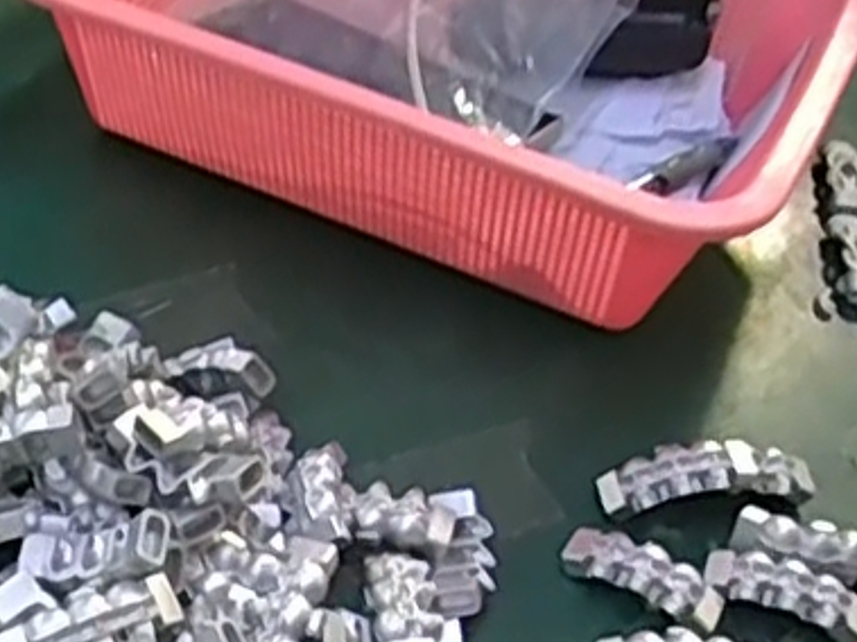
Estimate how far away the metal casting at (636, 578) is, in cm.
38.7
